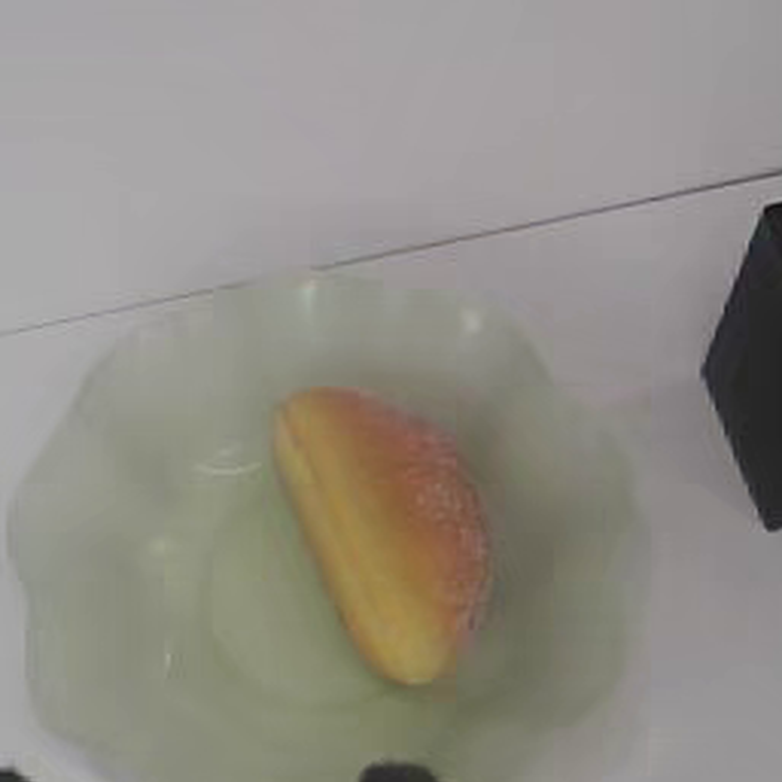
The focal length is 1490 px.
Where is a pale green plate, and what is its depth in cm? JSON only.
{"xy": [196, 661], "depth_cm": 56.0}
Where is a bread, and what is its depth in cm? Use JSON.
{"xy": [378, 485], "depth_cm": 52.1}
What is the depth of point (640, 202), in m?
0.623
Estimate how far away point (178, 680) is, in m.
0.552
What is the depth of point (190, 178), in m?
0.663
